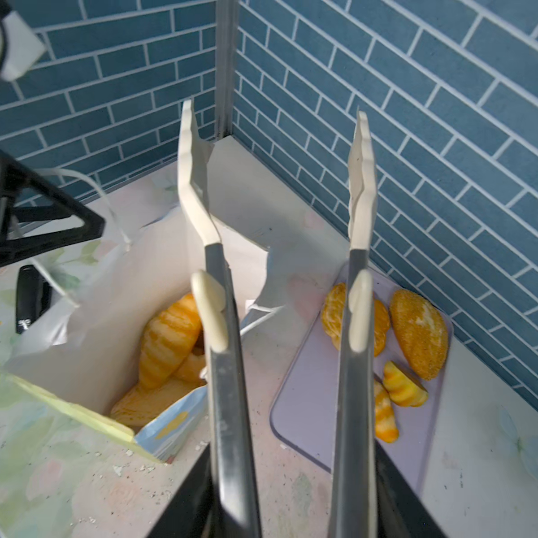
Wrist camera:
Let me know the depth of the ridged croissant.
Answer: Somewhere near 38.7 cm.
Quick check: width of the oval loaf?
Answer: I'd estimate 9.0 cm.
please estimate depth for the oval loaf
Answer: I'd say 56.0 cm.
